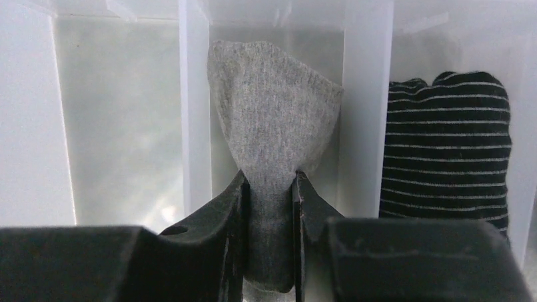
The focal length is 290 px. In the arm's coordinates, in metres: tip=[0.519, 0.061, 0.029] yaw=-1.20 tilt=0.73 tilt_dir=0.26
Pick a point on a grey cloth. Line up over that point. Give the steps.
Grey cloth: pixel (277, 100)
Where the gripper would land: (276, 176)
Offset right in the image ≈ 0.000 m
Offset up in the image ≈ 0.040 m
Image right, in the arm's axes = (cos(yaw), sin(yaw)) = (cos(-1.20), sin(-1.20)) = (0.362, -0.932)
Image up, in the arm's axes = (-sin(yaw), cos(yaw)) = (0.932, 0.362)
Move = offset right × image right + offset up × image up = 0.000 × (0.362, -0.932) + 0.040 × (0.932, 0.362) = (0.037, 0.014) m
Target = tip + move = (0.519, 0.061) + (0.037, 0.014) = (0.556, 0.075) m
Length of the move = √(0.037² + 0.014²) = 0.040 m
Lined up to begin with (within 0.02 m)? 0.040 ≥ 0.02, so no
